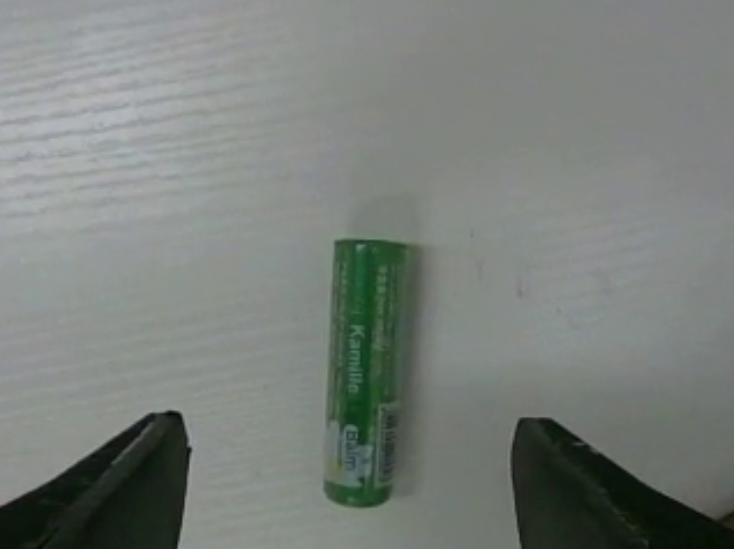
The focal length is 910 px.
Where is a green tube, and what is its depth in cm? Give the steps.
Location: (370, 271)
Opposite edges: (356, 506), (372, 241)
Size in the image = sqrt((372 - 356)**2 + (506 - 241)**2) = 265 px
Actual size ~ 6.7 cm
Depth = focal length * actual size / size in the image = 910 * 6.7 / 265 = 23.0 cm
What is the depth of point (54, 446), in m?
0.25
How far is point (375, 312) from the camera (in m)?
0.23
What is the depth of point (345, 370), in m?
0.23
